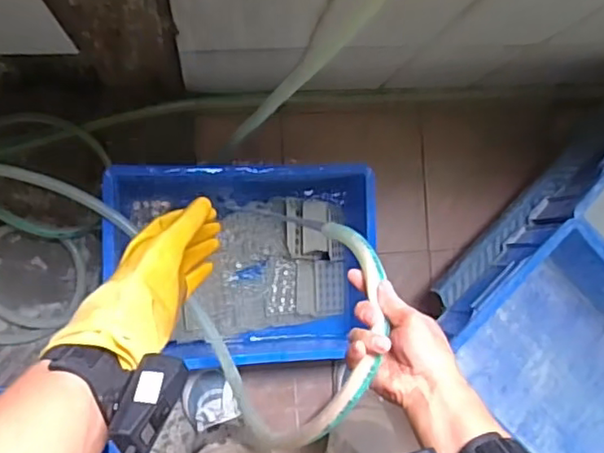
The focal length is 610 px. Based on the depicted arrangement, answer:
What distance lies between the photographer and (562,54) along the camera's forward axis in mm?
1174

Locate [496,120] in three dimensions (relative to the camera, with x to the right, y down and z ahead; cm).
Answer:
(41.9, -22.8, 131.2)

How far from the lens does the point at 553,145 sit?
1323 millimetres

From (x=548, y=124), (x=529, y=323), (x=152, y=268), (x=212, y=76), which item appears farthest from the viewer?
(x=548, y=124)

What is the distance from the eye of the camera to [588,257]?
105.3 cm

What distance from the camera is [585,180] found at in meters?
1.146

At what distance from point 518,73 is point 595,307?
1.600 feet

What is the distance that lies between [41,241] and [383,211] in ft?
2.336

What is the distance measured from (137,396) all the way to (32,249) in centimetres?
86.1

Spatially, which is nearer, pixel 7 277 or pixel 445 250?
pixel 7 277

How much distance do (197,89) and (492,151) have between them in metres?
0.655

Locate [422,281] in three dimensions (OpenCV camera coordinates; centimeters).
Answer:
(26.2, 12.0, 132.5)

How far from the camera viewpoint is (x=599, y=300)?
1.140 m

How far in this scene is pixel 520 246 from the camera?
1147 mm

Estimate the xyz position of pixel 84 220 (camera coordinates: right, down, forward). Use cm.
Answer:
(-42.2, -1.2, 117.6)

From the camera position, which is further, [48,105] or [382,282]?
[48,105]

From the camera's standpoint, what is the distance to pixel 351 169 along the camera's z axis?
1135 millimetres

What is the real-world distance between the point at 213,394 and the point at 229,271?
0.782ft

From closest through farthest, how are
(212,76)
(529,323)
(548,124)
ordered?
(212,76)
(529,323)
(548,124)

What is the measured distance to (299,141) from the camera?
4.210ft

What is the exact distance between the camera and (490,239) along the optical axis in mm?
1186

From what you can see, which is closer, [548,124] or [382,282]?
[382,282]

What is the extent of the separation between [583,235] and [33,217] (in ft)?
3.258
